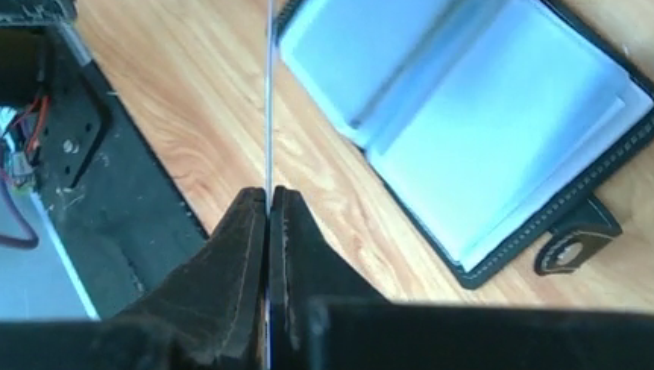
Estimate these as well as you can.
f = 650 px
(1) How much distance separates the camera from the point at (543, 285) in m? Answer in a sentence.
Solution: The range from the camera to the point at (543, 285) is 0.256 m.
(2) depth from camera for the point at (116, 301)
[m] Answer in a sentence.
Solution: The distance from the camera to the point at (116, 301) is 0.421 m.
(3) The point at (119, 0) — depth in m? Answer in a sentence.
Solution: In this image, the depth of the point at (119, 0) is roughly 0.411 m.
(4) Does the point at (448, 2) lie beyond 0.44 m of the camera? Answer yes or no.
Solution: No
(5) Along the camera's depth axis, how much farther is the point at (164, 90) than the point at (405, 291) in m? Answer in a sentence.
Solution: The extra depth of the point at (164, 90) over the point at (405, 291) is 0.094 m.
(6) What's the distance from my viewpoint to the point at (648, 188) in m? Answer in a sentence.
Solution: From where the picture was taken, the point at (648, 188) is about 0.231 m away.
